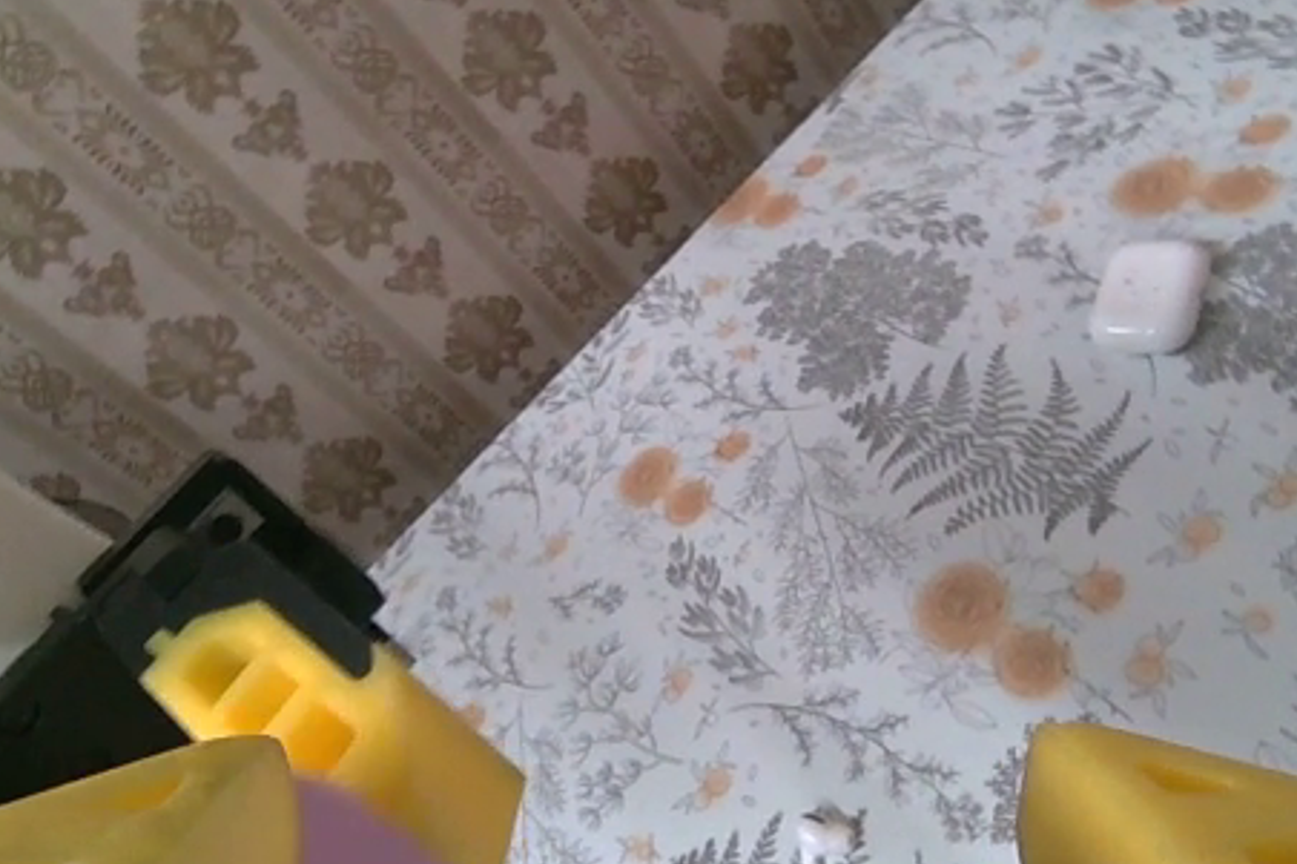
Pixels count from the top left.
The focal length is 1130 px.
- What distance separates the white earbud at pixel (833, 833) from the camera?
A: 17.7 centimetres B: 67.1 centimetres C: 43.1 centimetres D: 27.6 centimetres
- C
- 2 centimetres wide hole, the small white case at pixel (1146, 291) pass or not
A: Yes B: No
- B
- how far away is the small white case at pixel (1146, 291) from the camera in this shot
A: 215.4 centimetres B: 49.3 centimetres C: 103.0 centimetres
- B
